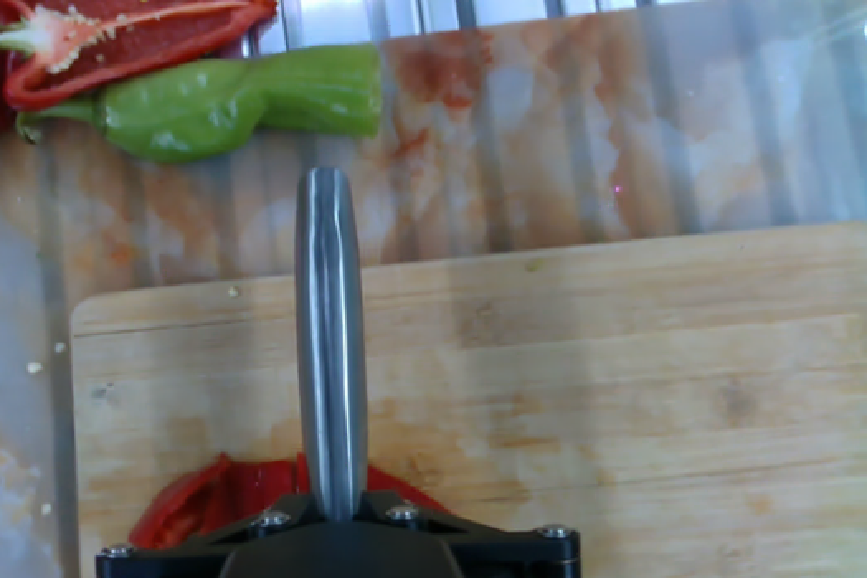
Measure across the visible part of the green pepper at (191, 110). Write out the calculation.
Actual size ≈ 15.2 cm
Edge pixels: (23, 134), (380, 85)
Size in the image = √((380 − 23)² + (134 − 85)²) = 360 px
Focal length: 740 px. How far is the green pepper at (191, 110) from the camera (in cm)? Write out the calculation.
Depth = focal length × actual size ÷ size in the image = 740 × 15.2 ÷ 360 = 31.2 cm
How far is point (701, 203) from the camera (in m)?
0.33
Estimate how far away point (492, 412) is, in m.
0.30
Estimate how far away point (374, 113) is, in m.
0.32
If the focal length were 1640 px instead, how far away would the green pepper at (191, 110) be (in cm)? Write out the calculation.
Depth = focal length × actual size ÷ size in the image = 1640 × 15.2 ÷ 360 = 69.2 cm
